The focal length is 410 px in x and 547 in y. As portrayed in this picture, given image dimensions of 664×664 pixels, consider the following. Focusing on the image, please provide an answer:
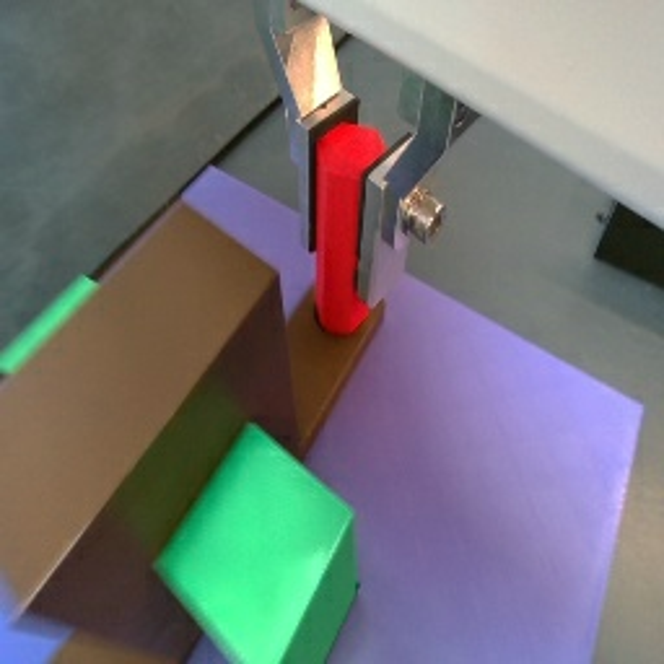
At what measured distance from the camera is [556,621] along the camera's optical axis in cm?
12.0

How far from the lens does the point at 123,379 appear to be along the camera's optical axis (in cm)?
7.5

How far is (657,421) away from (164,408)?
0.235 metres

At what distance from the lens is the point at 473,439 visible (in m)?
0.149

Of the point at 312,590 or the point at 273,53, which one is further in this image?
the point at 273,53

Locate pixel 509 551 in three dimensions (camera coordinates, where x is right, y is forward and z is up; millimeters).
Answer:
(60, 130, -52)

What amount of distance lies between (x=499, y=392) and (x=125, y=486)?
135 millimetres

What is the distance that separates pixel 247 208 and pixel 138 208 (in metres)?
0.122

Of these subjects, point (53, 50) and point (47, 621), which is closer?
point (47, 621)

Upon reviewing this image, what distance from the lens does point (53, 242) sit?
264 millimetres

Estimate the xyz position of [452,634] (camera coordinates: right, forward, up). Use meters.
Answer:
(0.038, 0.120, -0.067)

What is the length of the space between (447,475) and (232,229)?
0.140 metres

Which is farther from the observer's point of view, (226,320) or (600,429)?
(600,429)

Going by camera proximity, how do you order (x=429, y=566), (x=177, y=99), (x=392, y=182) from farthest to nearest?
1. (x=177, y=99)
2. (x=429, y=566)
3. (x=392, y=182)

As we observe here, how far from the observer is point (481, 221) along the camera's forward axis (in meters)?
0.278

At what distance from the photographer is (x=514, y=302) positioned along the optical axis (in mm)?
244

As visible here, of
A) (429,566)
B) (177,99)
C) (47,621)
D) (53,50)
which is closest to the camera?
(47,621)

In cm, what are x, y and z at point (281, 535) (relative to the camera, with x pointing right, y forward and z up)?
(-0.9, 8.4, -3.1)

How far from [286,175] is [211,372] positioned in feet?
0.870

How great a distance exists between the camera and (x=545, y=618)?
4.73 inches

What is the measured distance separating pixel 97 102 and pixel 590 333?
0.338m

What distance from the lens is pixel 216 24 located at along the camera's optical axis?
335 mm

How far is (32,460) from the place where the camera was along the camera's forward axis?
69 millimetres
